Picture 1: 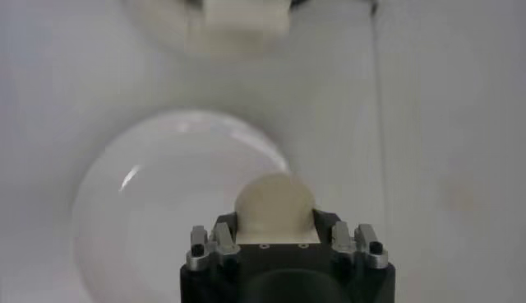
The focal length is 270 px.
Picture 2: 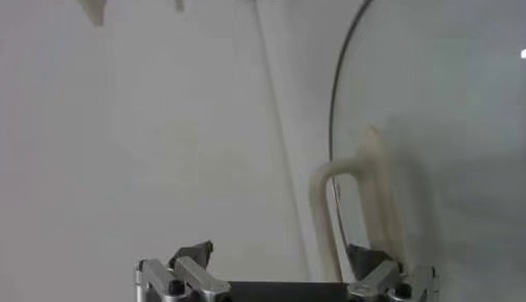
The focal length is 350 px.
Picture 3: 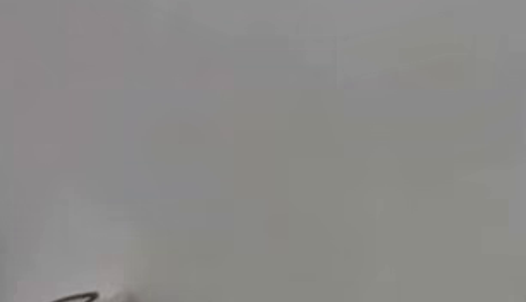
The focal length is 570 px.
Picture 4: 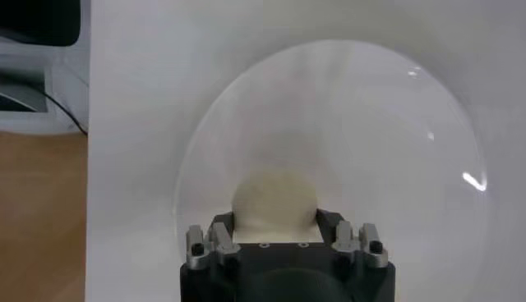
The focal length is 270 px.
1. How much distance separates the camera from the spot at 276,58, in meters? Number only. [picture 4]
0.239
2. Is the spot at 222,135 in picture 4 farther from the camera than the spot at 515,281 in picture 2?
yes
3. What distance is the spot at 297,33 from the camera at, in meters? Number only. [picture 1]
0.473
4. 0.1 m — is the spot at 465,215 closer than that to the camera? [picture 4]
no
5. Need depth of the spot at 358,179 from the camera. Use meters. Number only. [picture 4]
0.276
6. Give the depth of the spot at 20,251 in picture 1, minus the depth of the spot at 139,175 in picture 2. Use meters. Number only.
-0.188
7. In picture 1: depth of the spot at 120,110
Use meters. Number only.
0.374
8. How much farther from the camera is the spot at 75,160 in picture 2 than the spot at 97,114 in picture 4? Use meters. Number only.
0.269
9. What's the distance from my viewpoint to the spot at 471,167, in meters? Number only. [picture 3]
0.638
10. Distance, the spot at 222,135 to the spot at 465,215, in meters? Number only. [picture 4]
0.269
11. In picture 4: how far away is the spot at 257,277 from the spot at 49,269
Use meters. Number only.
1.100
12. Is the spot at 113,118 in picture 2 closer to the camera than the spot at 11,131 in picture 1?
no
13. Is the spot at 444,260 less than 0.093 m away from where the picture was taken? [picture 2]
no
